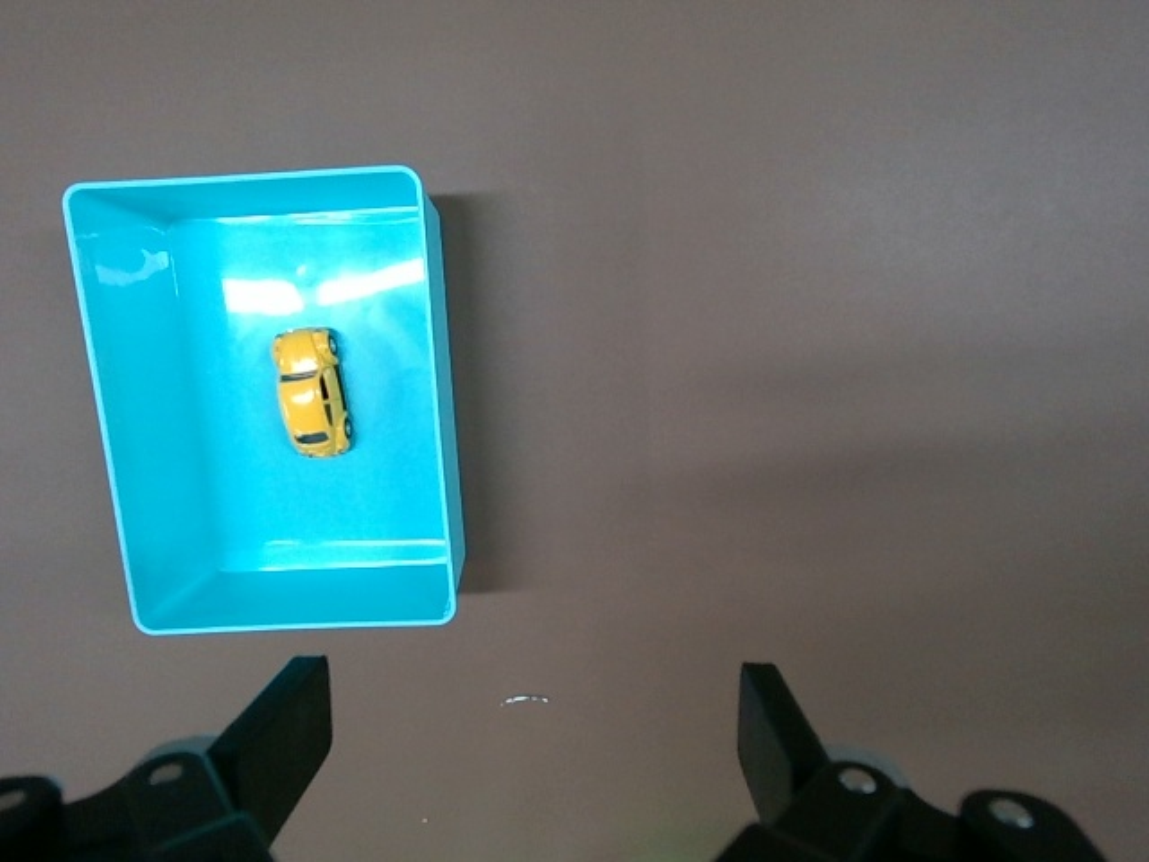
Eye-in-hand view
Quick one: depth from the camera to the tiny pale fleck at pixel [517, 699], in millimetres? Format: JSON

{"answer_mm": 631}

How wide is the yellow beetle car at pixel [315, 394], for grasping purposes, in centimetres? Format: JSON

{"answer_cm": 4.9}

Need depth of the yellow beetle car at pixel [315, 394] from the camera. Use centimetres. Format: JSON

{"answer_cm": 54.6}

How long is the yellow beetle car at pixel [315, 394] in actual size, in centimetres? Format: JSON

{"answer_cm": 10.3}

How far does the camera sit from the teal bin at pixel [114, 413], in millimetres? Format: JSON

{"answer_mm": 491}

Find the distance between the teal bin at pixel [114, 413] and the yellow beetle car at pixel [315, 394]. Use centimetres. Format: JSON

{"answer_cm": 13.6}

